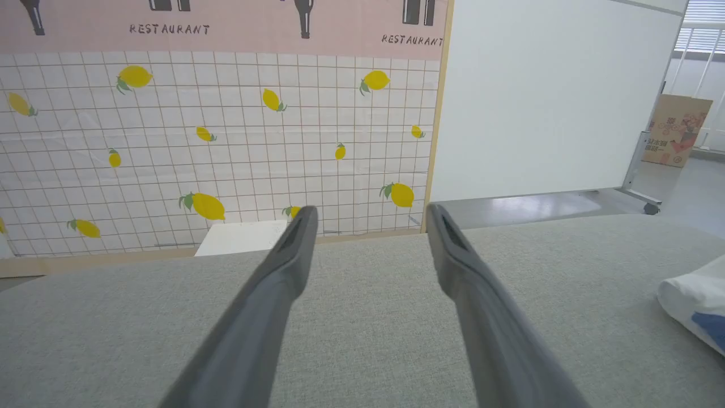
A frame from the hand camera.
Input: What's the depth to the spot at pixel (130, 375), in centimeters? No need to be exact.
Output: approx. 21 cm
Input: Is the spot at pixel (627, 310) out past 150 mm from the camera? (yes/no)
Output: yes
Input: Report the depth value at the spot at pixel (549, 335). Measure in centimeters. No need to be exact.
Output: approx. 25 cm
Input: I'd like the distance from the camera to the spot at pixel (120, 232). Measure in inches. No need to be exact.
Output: approx. 32 in
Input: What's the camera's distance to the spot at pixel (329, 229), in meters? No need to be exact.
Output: approx. 0.95 m
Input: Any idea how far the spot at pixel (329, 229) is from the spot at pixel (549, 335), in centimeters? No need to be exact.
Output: approx. 76 cm
